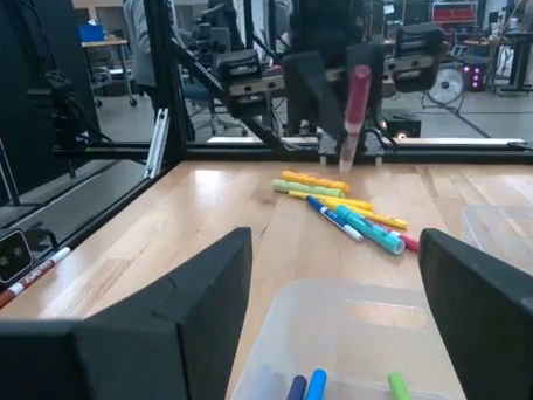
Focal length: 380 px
(1) During a left-to-right gripper sweep in the camera's view, is the teal Sharpie marker at (386, 238) reached before or after the gripper's present spot?
Solution: after
(2) As seen from the camera, a string stretched from the gripper to the teal Sharpie marker at (386, 238) would run in which direction, right or left?
Solution: right
(3) If the teal Sharpie marker at (386, 238) gets picked up only if it is not closer to the camera than the pink marker at (360, 80), does the teal Sharpie marker at (386, 238) get picked up?
Solution: yes
(4) If a depth image from this camera shows near things brighter, would the teal Sharpie marker at (386, 238) appear brighter than the pink marker at (360, 80)?
Solution: no
